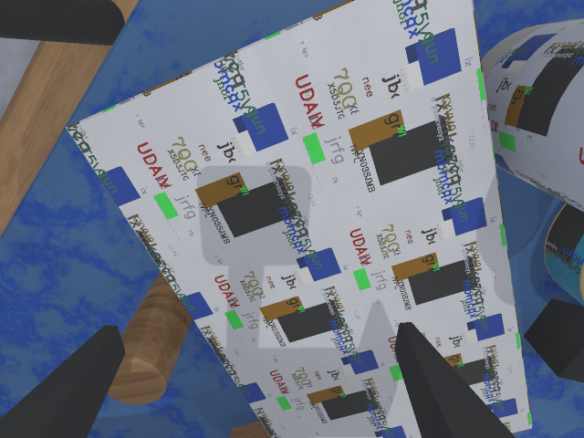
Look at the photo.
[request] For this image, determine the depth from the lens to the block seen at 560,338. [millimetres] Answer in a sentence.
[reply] The estimated depth of the block seen at 560,338 from the camera is 197 mm.
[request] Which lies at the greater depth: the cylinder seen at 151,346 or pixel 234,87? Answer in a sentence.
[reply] For the cylinder seen at 151,346 versus pixel 234,87, the deeper object is the cylinder seen at 151,346.
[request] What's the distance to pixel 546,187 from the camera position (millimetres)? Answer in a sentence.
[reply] In camera coordinates, pixel 546,187 has a depth of 120 mm.
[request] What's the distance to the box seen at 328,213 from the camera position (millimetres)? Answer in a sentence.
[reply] Judging by eye, the box seen at 328,213 is 135 mm from the camera.
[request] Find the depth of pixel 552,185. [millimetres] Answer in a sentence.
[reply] Seen from the camera, pixel 552,185 lies at a depth of 114 mm.
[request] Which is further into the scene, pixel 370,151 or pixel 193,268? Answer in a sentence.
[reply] From the camera's viewpoint, the farther of pixel 370,151 and pixel 193,268 is pixel 193,268.
